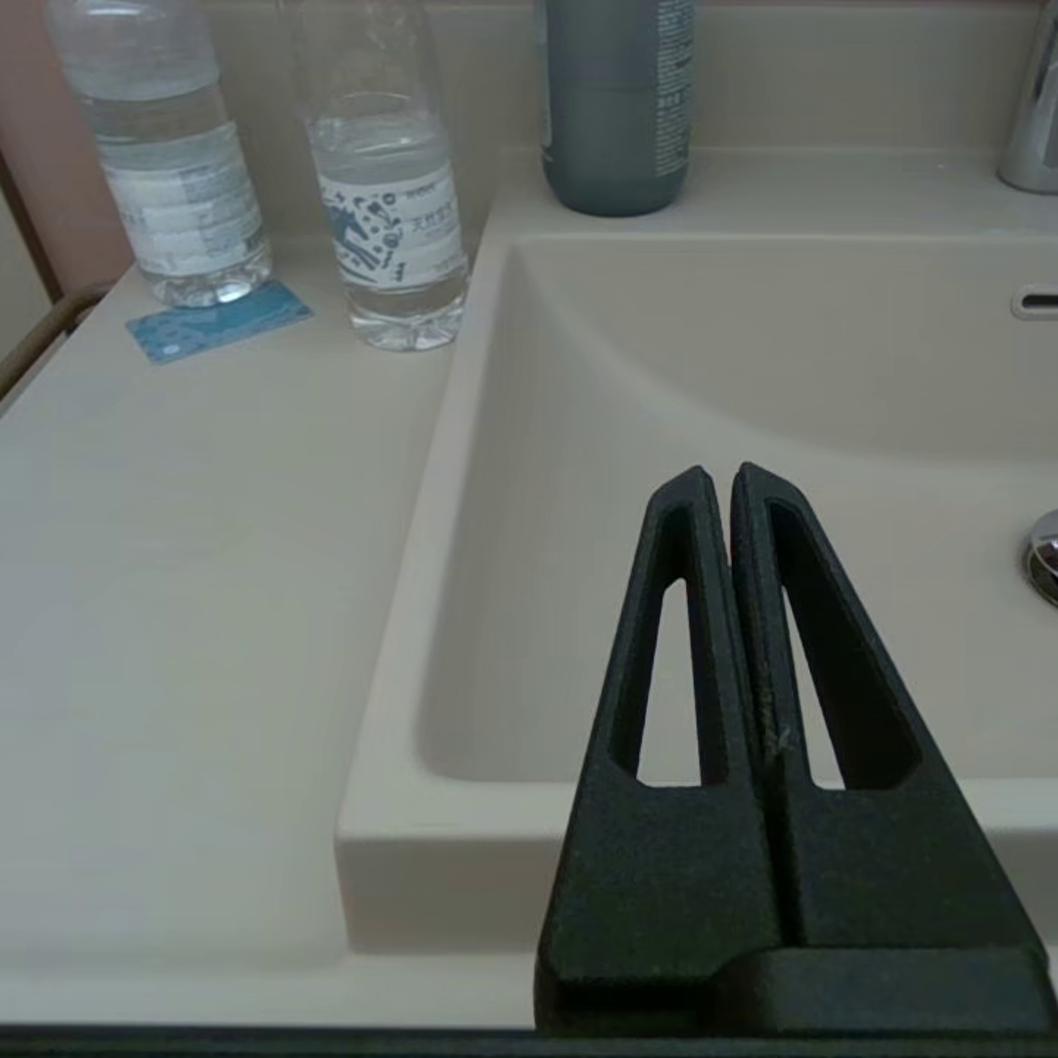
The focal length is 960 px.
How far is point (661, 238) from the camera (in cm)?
46.1
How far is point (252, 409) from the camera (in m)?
0.435
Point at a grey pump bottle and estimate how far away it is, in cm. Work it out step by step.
Position in the image: (626, 156)
Endpoints: (544, 108), (689, 108)
Apparent span = 689 - 544 = 145 px
Real span ≈ 6.9 cm
Depth = focal length · real span / apparent span = 960 · 6.9 / 145 = 45.7 cm
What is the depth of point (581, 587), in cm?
38.4
